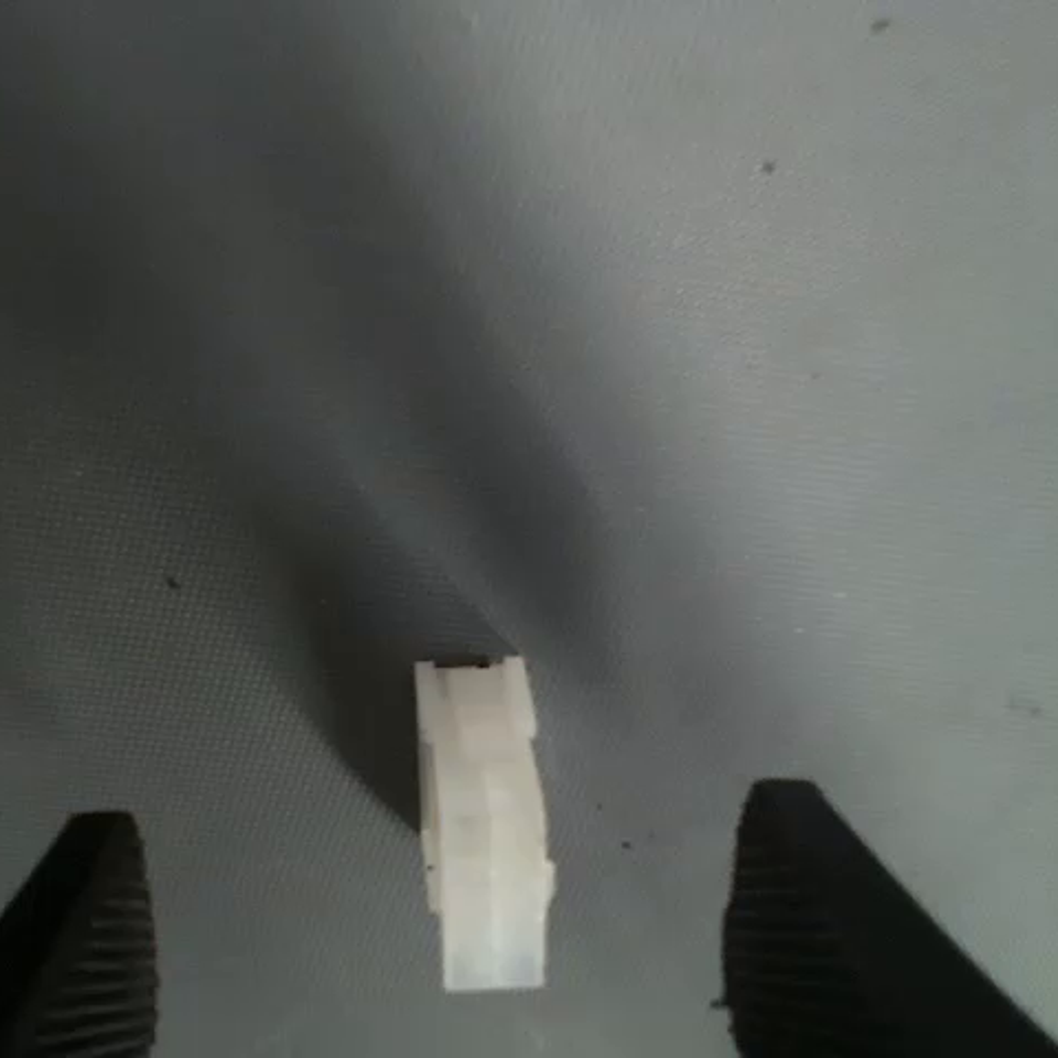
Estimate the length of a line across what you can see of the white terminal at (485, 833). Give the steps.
Physical size ≈ 3.2 cm
Opposite edges: (466, 668), (503, 987)
Size in pixels = √((503 - 466)² + (987 - 668)²) = 321 px
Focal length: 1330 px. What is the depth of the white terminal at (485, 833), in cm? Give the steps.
Distance from the camera = focal length × physical size / size in pixels = 1330 × 3.2 / 321 = 13.3 cm
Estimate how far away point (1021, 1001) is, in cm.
16.6
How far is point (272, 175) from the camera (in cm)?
12.1
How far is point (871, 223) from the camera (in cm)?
12.3
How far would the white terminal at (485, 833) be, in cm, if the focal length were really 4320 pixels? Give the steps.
Distance from the camera = focal length × physical size / size in pixels = 4320 × 3.2 / 321 = 43.1 cm
